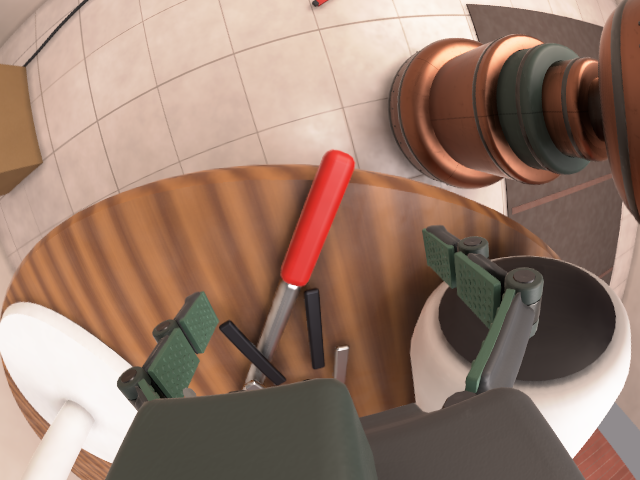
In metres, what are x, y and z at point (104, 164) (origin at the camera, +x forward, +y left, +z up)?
(0.883, 0.845, 0.296)

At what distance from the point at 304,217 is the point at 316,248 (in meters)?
0.029

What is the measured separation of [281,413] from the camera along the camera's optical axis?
27mm

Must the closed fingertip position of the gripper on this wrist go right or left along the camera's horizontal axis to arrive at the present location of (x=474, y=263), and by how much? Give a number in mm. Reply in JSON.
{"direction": "right", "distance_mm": 69}

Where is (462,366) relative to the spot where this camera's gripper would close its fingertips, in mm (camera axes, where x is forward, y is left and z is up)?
(3, -104, -66)

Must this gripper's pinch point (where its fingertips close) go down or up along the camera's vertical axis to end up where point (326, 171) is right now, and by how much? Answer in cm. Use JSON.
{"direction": "up", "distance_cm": 7.9}

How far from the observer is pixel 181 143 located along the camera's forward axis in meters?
0.896

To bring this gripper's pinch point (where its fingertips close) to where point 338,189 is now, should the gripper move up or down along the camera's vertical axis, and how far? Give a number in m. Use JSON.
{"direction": "up", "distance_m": 0.065}

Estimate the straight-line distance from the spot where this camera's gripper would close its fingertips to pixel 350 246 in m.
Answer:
0.118

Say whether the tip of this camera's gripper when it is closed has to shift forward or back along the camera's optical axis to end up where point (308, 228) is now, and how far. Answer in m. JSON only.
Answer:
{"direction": "forward", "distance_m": 0.073}

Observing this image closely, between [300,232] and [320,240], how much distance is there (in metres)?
0.019

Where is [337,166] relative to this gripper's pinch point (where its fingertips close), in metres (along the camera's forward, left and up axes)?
(0.057, -0.017, 0.083)

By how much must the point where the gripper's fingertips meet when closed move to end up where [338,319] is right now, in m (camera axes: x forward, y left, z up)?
(0.140, -0.024, -0.065)

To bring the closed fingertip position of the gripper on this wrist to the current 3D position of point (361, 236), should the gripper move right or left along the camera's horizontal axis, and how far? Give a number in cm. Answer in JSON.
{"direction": "right", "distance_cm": 4.4}

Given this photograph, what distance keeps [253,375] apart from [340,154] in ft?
0.849

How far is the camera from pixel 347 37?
0.816 m

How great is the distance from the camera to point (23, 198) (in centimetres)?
86.7

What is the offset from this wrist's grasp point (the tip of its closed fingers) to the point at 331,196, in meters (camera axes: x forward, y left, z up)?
(0.065, -0.013, 0.059)

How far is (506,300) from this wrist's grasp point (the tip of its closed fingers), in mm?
111

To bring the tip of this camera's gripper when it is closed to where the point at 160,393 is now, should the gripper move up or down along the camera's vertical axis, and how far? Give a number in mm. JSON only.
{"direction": "down", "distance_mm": 47}
